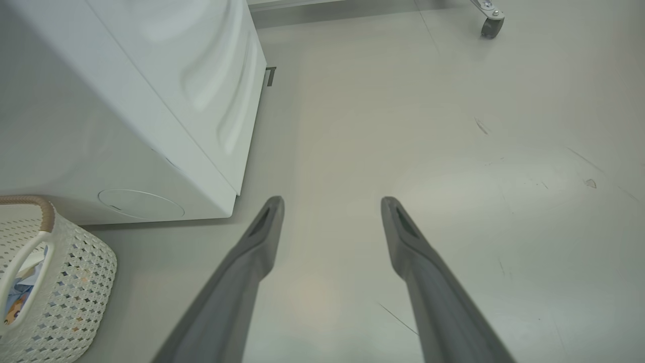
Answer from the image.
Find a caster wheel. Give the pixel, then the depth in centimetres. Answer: (491, 22), 63.0 cm
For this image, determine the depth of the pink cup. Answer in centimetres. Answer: I don't see any pink cup in this image.
